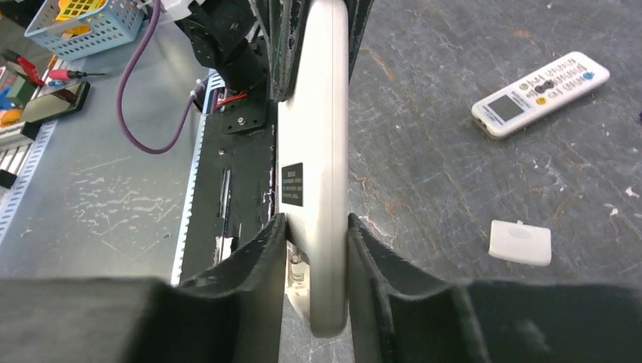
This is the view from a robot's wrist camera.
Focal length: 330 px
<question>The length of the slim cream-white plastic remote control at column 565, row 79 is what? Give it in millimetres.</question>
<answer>That's around 133 millimetres.</answer>
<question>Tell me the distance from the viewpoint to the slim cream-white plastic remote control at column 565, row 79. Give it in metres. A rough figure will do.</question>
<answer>About 0.34 metres.</answer>
